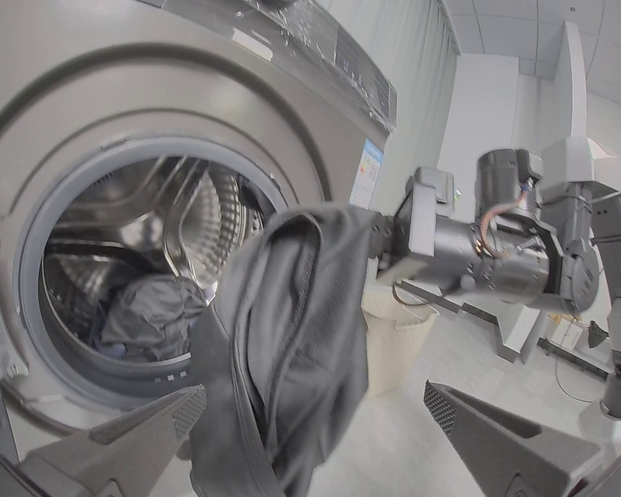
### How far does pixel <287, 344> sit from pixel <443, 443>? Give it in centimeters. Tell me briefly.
The real-world distance between pixel <443, 443> and pixel <287, 344> is approximately 85.0 centimeters.

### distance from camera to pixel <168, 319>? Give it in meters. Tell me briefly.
Measured from the camera, pixel <168, 319> is 0.331 meters away.

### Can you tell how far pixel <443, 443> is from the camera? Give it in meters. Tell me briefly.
The range from the camera to pixel <443, 443> is 0.548 meters.

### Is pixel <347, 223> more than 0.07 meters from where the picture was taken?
yes

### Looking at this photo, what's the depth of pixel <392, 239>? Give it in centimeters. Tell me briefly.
From the viewpoint of this photo, pixel <392, 239> is 16.6 centimeters away.

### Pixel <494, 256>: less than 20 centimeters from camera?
yes

